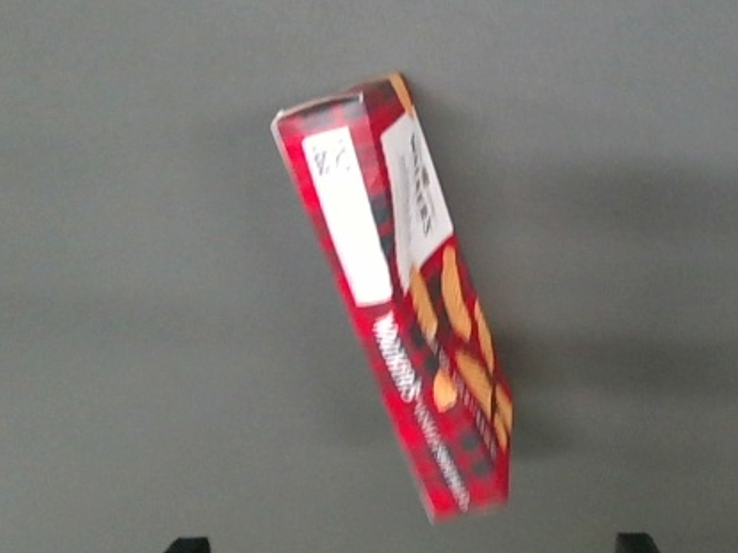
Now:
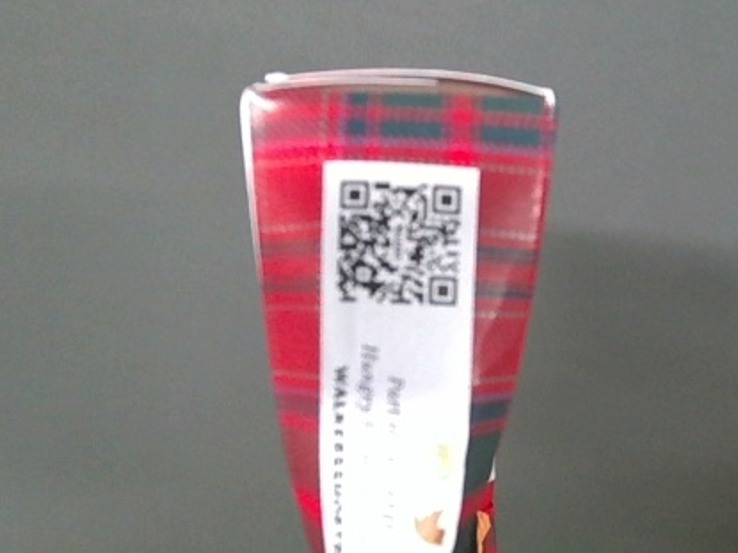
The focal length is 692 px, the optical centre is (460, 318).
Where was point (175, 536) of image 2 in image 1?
out of view
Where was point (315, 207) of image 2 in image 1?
moved
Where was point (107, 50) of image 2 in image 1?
[0, 42]
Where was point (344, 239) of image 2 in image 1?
moved
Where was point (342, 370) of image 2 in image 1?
moved
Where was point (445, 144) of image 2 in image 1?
moved
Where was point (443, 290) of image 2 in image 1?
moved
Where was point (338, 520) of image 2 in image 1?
moved
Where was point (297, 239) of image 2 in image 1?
moved
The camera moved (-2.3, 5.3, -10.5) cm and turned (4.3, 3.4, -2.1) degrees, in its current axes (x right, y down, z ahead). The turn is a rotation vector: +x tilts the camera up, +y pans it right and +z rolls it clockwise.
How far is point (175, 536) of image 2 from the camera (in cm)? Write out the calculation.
In image 1: out of view, so can't triangulate
Depth by eye ~ 61.4 cm
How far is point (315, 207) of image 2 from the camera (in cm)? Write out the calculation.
In image 1: it moved, so can't triangulate
Depth by eye ~ 7.4 cm
